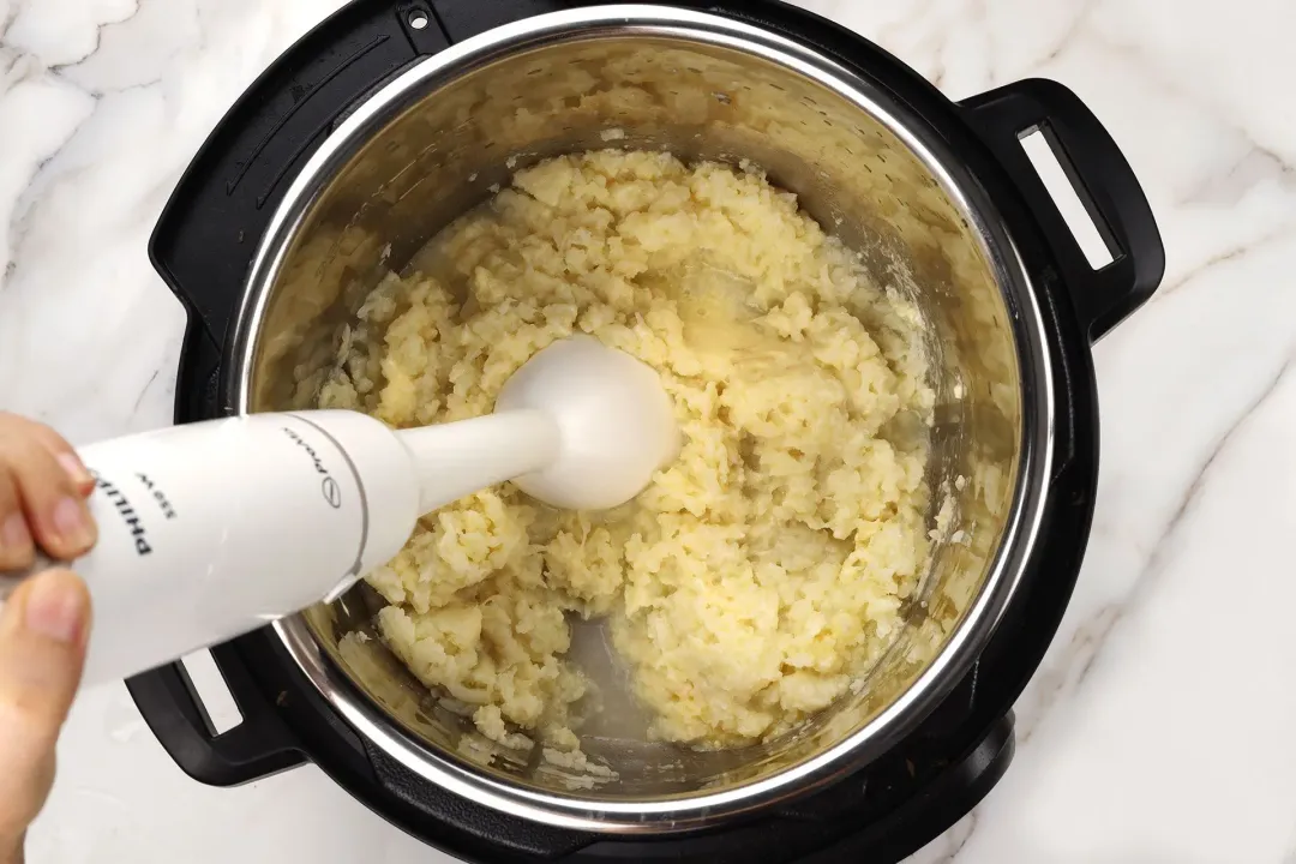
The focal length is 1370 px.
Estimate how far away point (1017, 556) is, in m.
0.378
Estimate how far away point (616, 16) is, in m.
0.380
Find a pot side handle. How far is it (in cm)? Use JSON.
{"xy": [1091, 190], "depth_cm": 39.0}
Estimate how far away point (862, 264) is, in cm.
46.1
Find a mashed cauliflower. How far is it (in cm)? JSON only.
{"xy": [708, 523], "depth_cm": 44.9}
